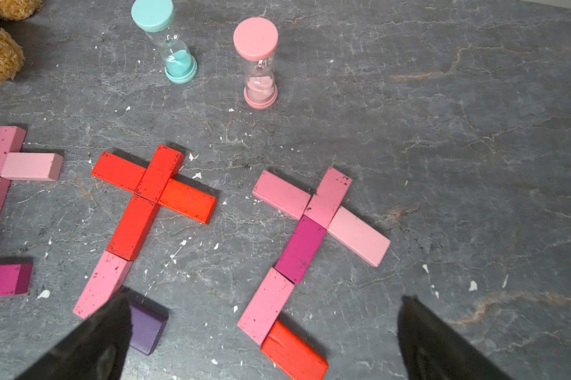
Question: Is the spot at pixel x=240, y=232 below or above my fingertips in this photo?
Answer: above

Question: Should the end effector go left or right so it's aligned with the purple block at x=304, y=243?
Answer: right

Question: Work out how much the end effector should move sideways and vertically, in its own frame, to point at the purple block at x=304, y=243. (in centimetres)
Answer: right: 3.6 centimeters, then down: 11.5 centimeters

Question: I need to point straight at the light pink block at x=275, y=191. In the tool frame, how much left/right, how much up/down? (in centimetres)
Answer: right: 0.6 centimeters, then down: 8.0 centimeters

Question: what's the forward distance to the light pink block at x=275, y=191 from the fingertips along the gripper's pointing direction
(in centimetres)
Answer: ~18.8 centimeters

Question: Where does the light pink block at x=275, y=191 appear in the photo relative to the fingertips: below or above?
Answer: above

